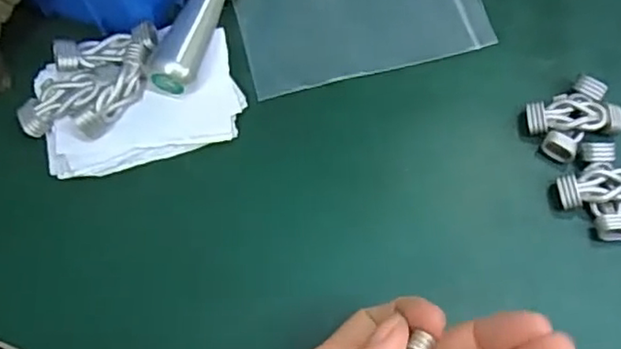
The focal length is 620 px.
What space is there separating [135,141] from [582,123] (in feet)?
0.661

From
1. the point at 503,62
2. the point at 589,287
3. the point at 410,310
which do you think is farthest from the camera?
the point at 503,62

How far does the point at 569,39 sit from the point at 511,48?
0.032m

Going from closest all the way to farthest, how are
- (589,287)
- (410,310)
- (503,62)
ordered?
(410,310)
(589,287)
(503,62)

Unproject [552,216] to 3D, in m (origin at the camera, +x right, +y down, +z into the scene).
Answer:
(0.109, 0.019, 0.273)

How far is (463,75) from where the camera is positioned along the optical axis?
300 mm

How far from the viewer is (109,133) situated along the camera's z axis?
0.897 ft

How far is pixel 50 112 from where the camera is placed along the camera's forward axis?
273mm

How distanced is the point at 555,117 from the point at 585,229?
0.174 ft

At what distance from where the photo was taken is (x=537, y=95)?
29.1 cm

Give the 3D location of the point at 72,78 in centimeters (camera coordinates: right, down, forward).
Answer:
(-10.2, -4.2, 27.6)

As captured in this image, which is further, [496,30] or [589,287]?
[496,30]

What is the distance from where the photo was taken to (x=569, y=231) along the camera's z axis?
0.270m

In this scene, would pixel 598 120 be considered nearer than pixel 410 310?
No

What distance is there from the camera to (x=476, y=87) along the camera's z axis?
0.297 m

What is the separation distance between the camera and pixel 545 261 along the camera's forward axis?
266mm

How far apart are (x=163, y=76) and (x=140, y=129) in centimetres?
2.6

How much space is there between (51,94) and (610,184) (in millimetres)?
249

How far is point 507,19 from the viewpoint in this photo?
1.006ft

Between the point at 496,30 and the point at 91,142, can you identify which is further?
the point at 496,30

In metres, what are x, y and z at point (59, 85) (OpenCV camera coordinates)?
(-0.107, -0.039, 0.276)

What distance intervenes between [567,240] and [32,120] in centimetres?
23.7

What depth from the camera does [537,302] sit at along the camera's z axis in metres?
0.261
